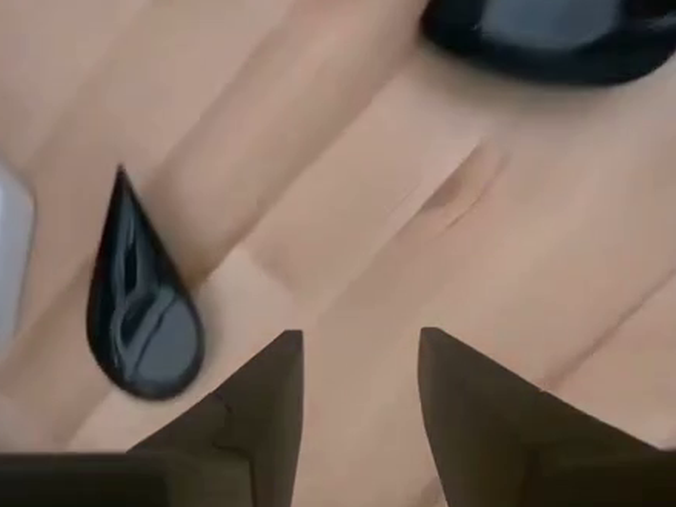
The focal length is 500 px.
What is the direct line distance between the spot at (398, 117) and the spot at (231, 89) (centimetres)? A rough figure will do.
7
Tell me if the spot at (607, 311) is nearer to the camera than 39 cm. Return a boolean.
True
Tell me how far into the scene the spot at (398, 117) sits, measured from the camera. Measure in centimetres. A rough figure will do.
20
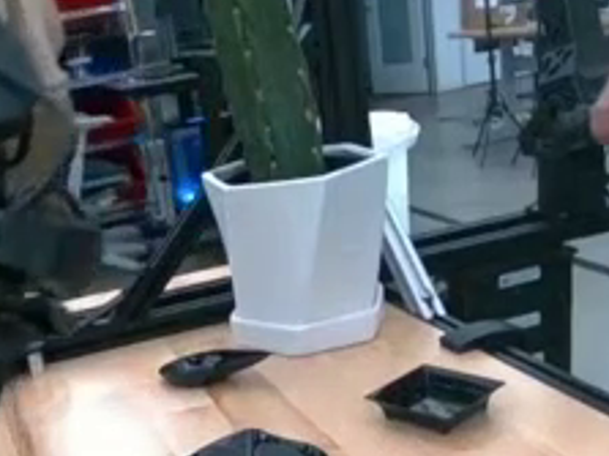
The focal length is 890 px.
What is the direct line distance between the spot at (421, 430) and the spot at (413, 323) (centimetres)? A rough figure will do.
19
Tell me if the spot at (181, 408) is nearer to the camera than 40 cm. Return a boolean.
False
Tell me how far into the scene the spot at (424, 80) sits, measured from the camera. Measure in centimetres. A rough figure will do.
448
